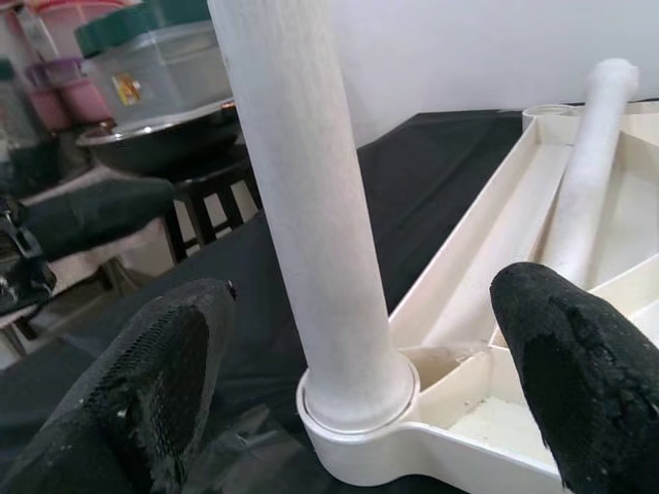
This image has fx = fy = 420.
distance from camera to the leg located at (x=300, y=206)	15.3 cm
measured distance the leg located at (x=300, y=206) to the spot at (x=461, y=399)	13.3 cm
farther from viewpoint the spot at (x=153, y=81) vs the spot at (x=591, y=130)	the spot at (x=153, y=81)
